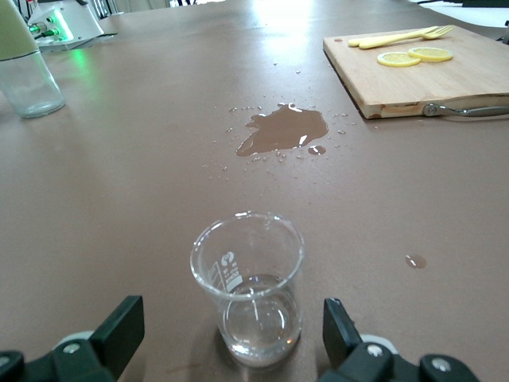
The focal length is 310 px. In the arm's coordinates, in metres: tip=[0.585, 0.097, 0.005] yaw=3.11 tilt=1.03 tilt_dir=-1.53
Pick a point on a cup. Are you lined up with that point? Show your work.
Cup: pixel (248, 282)
Where the gripper would land if it went straight down: (236, 304)
Offset right in the image ≈ 0.004 m
Offset up in the image ≈ 0.020 m
Image right, in the arm's axes = (cos(yaw), sin(yaw)) = (cos(3.11), sin(3.11)) = (-1.000, 0.032)
Image up, in the arm's axes = (-sin(yaw), cos(yaw)) = (-0.032, -1.000)
Move = offset right × image right + offset up × image up = 0.004 × (-1.000, 0.032) + 0.020 × (-0.032, -1.000) = (-0.005, -0.020) m
Target = tip + move = (0.585, 0.097) + (-0.005, -0.020) = (0.580, 0.077) m
Length of the move = √((-0.005)² + (-0.020)²) = 0.021 m
Lined up (within 0.02 m)? 0.021 ≥ 0.02, so no
